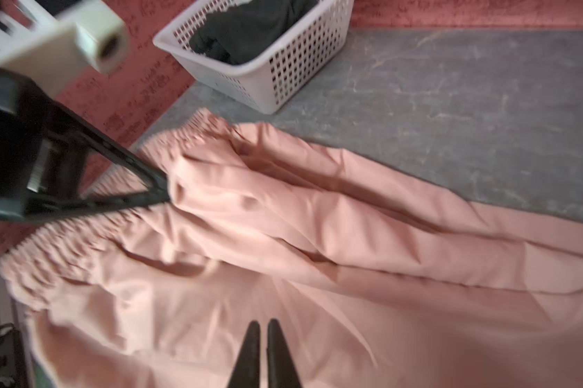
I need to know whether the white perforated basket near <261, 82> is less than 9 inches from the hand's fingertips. No.
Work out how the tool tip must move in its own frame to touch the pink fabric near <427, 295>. 5.2 inches right, 2.2 inches down and 2.7 inches forward.
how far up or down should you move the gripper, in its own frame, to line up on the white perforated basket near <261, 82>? 3.1 inches up.
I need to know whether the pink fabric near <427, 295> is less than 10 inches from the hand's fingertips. Yes.
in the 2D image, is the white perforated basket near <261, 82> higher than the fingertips Yes.
